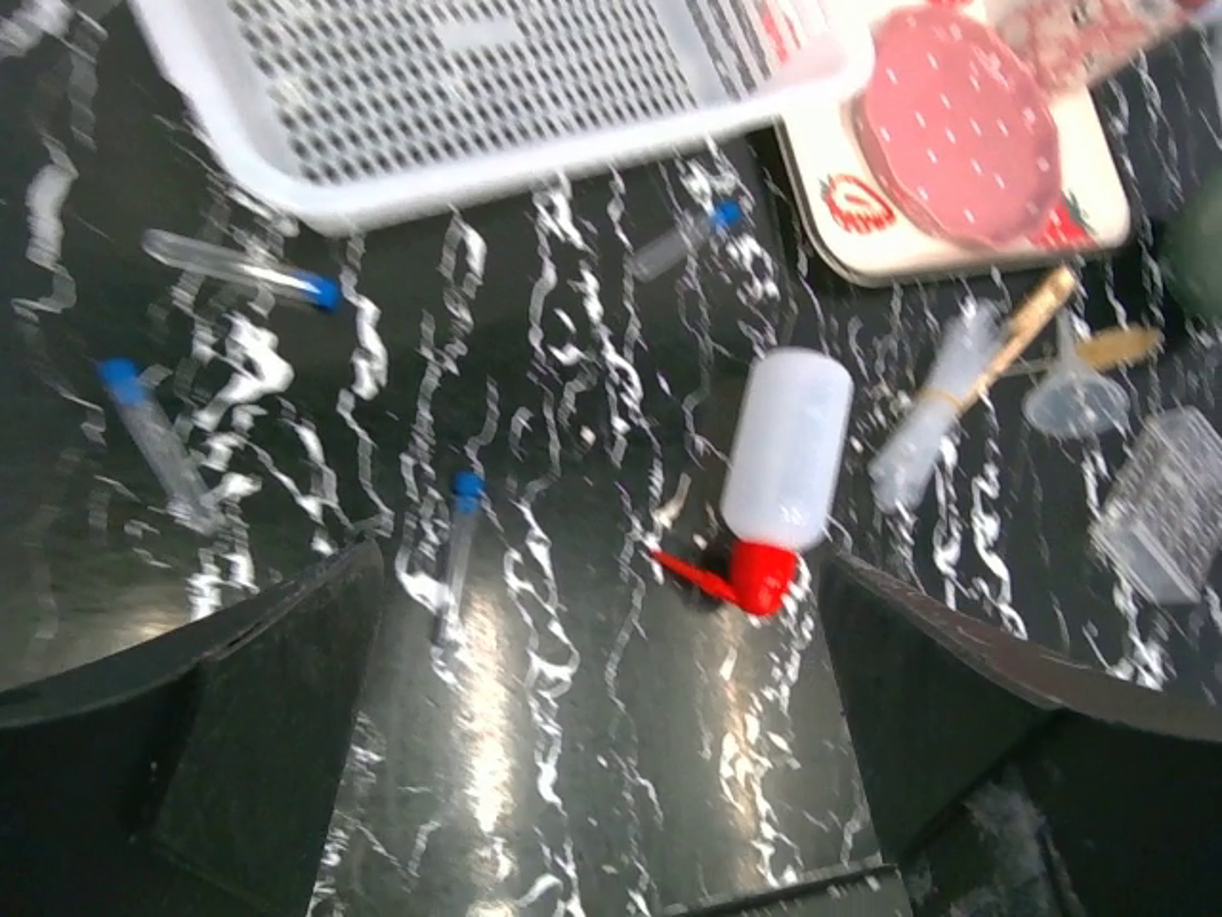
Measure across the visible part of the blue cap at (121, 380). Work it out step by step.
True size ≈ 2.2 cm
Endpoints: (114, 359), (131, 406)
Size in the image = √((131 - 114)² + (406 - 359)²) = 50 px
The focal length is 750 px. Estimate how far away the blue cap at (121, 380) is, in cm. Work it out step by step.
Depth = focal length × true size / size in the image = 750 × 2.2 / 50 = 33.0 cm
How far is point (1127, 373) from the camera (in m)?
0.61
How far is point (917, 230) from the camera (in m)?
0.54
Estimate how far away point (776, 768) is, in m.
0.43
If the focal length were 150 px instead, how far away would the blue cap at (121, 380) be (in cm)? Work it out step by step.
Depth = focal length × true size / size in the image = 150 × 2.2 / 50 = 6.6 cm
